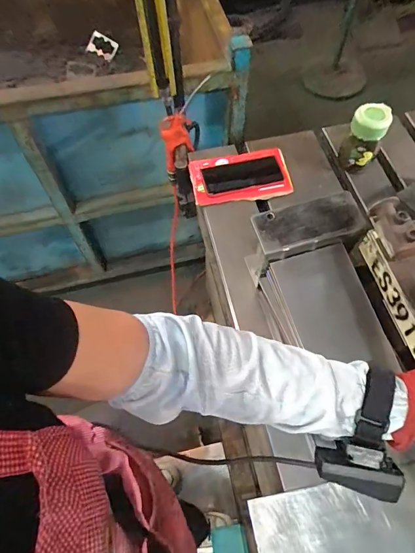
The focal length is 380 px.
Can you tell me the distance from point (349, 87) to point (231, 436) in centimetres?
227.8

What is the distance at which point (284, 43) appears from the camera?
244.6cm

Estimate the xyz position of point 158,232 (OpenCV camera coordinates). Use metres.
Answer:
(-0.206, -0.187, 1.595)

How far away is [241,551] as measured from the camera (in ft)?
3.50

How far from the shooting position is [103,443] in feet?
1.73

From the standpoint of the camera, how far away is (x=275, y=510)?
518 mm

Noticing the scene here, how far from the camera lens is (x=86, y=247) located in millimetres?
1441

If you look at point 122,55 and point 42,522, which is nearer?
point 42,522

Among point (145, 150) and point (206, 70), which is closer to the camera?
point (206, 70)

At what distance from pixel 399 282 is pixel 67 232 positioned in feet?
3.77

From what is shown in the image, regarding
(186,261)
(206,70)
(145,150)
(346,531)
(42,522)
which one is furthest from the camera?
(186,261)

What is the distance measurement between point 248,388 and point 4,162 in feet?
3.43

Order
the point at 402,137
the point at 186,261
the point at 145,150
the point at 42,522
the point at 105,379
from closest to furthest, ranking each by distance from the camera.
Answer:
1. the point at 42,522
2. the point at 105,379
3. the point at 402,137
4. the point at 145,150
5. the point at 186,261

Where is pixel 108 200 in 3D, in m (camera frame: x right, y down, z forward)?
(-0.338, -0.260, 1.289)

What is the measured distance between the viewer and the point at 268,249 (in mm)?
568

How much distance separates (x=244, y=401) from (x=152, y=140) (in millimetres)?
994

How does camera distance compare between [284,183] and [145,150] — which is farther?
[145,150]

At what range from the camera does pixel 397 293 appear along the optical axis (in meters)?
0.54

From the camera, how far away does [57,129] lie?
102.3 cm

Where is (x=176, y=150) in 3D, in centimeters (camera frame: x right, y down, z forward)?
(-7.0, -28.3, 84.7)

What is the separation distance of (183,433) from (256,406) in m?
1.15

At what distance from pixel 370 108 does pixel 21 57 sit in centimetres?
157.9

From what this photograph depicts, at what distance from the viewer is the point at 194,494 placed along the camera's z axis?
1243 millimetres
